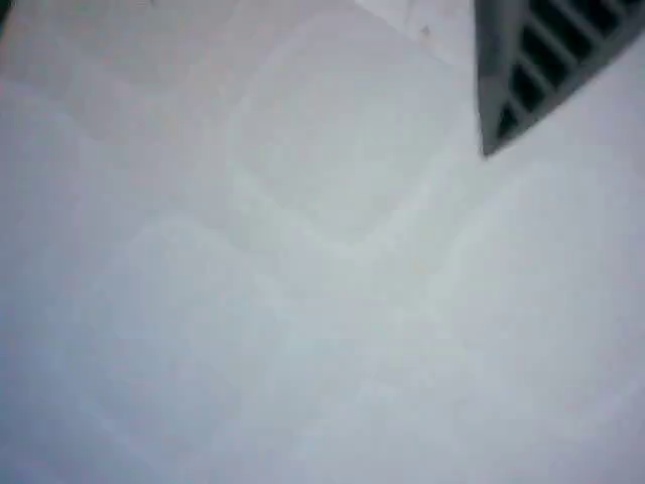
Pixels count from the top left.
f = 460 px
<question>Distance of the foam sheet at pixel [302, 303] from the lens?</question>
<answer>Looks like 9.8 inches.</answer>
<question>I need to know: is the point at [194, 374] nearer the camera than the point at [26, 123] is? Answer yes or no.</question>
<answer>no</answer>
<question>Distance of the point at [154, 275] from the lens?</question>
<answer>I'd estimate 9.4 inches.</answer>
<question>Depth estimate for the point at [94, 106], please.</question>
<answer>It's about 8.5 inches away.</answer>
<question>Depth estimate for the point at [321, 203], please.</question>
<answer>Roughly 9.3 inches.</answer>
